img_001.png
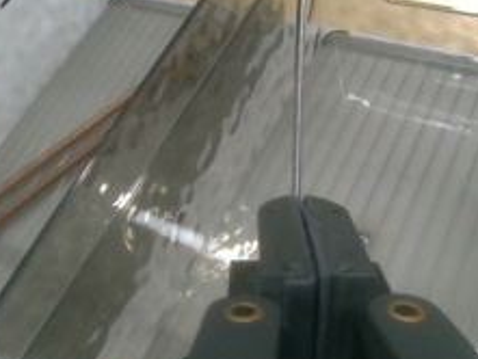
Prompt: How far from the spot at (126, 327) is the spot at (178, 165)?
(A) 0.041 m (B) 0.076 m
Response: B

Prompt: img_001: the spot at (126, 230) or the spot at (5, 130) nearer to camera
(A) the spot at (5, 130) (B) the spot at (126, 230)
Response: B

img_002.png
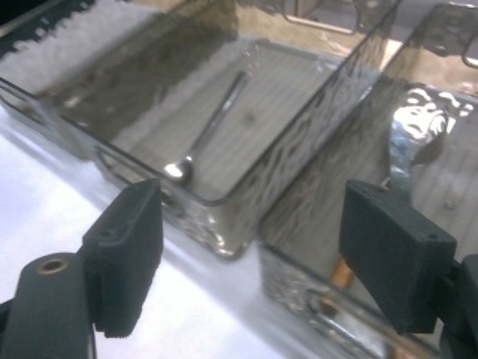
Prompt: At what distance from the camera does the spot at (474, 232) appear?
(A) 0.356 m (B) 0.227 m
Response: B

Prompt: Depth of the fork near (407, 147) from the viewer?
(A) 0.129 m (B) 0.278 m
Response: B

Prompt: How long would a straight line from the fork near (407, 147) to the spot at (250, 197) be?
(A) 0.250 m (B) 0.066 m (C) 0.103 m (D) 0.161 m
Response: D

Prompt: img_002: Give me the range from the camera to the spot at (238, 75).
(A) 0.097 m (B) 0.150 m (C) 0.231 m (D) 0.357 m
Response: D

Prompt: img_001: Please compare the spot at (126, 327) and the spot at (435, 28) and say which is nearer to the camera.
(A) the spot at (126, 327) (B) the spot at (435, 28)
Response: A

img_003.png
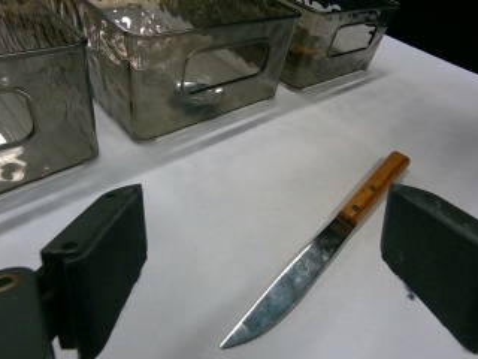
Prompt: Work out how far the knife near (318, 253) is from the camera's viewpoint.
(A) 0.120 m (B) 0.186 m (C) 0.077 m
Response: B

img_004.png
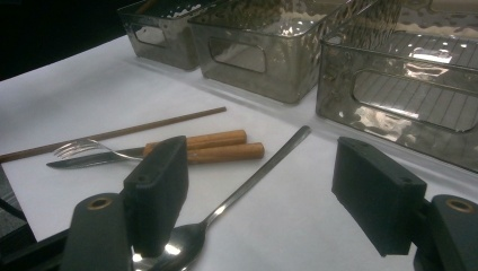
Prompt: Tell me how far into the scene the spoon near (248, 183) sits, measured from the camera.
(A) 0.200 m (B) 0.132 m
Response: A

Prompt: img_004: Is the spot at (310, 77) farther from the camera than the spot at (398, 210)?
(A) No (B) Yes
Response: B

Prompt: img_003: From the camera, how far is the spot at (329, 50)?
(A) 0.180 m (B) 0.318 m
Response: B

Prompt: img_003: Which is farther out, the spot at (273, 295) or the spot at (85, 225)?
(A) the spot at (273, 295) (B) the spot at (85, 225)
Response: A

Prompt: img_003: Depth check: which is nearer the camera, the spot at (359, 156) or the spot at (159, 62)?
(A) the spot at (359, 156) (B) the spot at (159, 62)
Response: B

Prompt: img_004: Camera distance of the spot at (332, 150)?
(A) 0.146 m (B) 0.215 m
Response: B

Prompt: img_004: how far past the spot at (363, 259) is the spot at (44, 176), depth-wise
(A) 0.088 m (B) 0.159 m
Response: A

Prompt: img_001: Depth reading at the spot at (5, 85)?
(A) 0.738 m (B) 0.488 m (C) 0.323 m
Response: C

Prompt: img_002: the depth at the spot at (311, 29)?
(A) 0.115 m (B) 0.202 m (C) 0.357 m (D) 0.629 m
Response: C

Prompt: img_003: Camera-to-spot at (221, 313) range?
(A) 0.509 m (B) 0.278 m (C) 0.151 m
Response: C

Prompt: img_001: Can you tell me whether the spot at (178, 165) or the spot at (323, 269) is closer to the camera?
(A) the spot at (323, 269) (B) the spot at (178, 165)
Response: A

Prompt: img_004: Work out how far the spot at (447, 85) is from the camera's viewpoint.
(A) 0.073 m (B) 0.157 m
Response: B

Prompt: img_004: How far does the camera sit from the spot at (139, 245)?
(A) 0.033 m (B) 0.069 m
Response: B

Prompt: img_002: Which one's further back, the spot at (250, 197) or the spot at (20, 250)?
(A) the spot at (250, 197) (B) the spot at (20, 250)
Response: B

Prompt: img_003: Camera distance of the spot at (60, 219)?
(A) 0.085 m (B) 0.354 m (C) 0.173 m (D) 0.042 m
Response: C

